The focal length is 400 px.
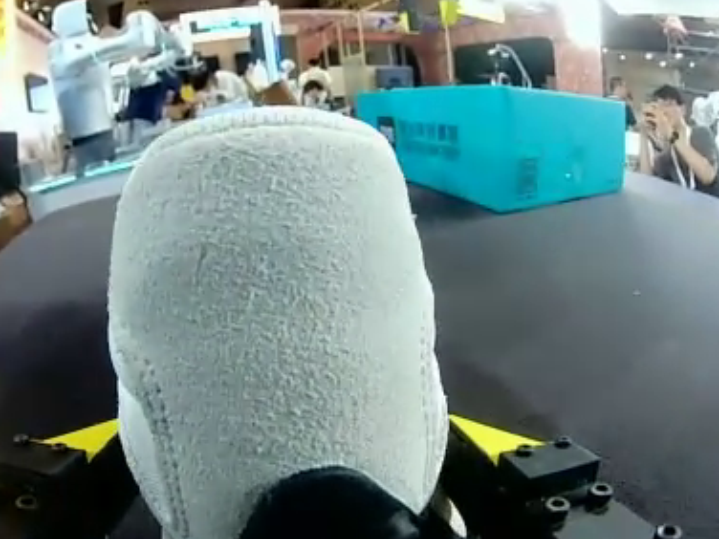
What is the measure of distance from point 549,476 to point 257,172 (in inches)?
3.16

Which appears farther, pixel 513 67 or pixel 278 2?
pixel 278 2

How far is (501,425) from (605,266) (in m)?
0.212

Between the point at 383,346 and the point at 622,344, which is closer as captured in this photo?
the point at 383,346

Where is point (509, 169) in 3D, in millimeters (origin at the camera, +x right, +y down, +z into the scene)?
(168, -109, 415)

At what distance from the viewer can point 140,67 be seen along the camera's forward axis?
2.109 meters

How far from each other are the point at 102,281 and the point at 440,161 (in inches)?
16.62

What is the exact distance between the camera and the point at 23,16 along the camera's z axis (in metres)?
3.167

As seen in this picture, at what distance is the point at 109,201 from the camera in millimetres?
673

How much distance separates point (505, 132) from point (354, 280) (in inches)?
15.87

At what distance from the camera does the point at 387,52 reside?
19.184 ft

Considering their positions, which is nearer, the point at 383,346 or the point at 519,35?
the point at 383,346

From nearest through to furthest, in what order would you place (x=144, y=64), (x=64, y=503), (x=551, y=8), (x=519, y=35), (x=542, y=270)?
(x=64, y=503) < (x=542, y=270) < (x=144, y=64) < (x=551, y=8) < (x=519, y=35)

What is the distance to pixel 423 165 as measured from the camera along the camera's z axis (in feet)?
1.795

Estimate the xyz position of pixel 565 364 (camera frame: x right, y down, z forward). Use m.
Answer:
(0.111, 0.049, 0.191)

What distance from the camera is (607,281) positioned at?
0.890 ft

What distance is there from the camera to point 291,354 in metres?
0.057

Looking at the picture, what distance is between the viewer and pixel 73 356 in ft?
0.667

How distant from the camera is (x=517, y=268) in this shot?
11.84 inches

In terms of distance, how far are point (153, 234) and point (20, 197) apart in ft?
6.739

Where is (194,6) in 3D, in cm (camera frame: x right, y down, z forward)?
(-251.3, -438.1, 517.6)

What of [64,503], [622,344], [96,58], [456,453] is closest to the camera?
[64,503]

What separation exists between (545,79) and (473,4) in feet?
5.180
